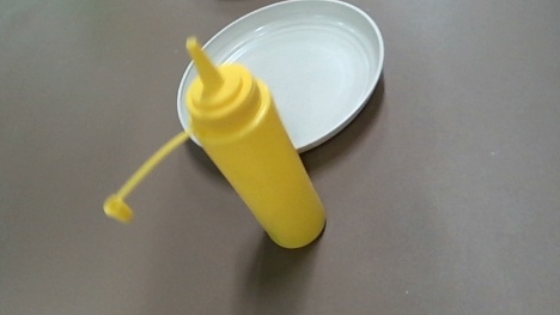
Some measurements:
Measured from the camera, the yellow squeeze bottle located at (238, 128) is 232 mm away.
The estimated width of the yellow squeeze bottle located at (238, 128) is 43 mm.
